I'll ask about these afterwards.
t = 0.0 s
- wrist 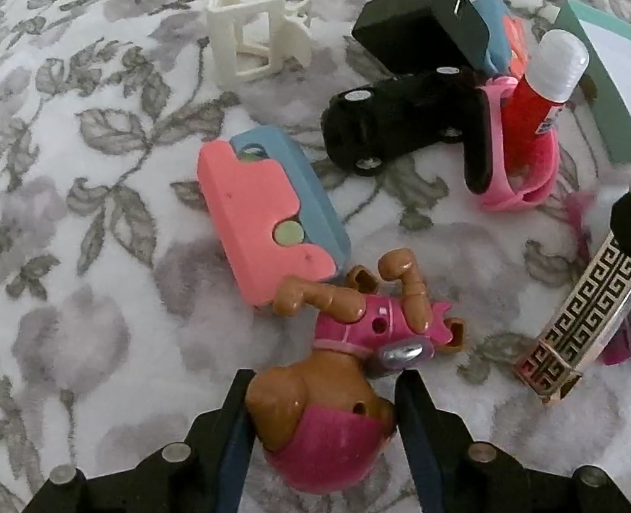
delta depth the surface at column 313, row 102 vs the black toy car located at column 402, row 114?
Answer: 1.3 in.
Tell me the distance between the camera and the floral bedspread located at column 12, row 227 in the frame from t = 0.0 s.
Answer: 6.3 in.
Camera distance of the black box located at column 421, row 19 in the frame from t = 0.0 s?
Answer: 5.3 in.
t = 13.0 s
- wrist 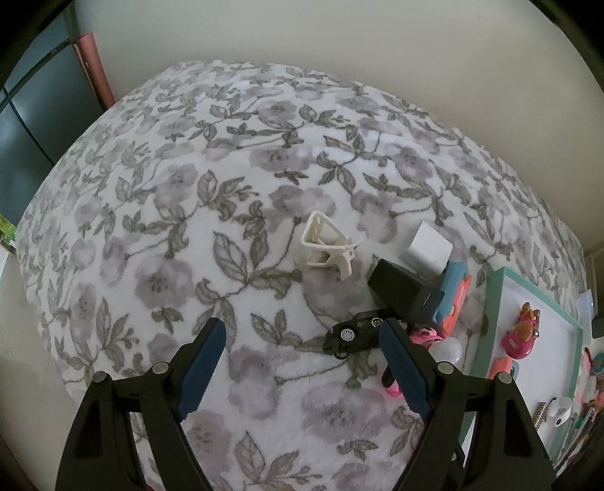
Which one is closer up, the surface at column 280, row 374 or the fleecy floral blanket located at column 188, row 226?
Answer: The surface at column 280, row 374.
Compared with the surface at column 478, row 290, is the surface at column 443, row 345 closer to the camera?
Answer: Yes.
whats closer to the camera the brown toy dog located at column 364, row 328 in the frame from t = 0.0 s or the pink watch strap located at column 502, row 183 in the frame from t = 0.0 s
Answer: The brown toy dog.
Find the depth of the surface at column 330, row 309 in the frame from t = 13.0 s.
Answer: 7.8 in.
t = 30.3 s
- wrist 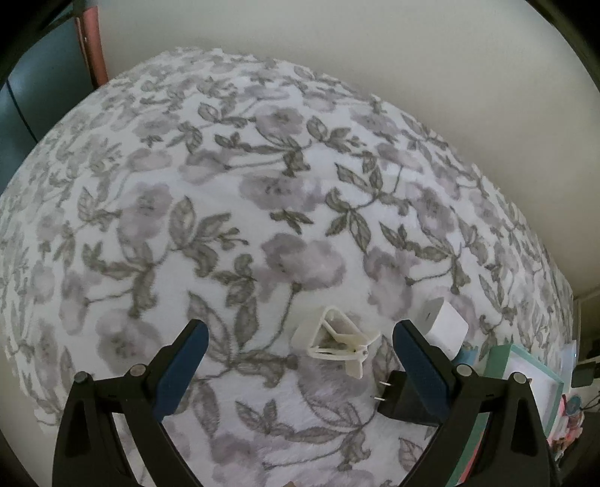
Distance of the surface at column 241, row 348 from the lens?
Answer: 6.2 in.
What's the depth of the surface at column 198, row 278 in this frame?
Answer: 6.7 in.
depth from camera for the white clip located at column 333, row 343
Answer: 6.6 in.
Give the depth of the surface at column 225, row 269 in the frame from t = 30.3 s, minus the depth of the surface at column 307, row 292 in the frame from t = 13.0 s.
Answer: -1.1 in.
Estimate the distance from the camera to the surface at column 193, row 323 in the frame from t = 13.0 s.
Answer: 7.4 in.
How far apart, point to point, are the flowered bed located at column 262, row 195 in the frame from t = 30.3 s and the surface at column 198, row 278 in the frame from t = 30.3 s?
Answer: 3.7 in.
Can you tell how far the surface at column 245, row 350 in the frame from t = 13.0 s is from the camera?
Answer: 7.2 in.
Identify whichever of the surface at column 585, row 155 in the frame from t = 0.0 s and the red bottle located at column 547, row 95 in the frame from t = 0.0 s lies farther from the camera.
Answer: The surface at column 585, row 155 in the frame from t = 0.0 s.
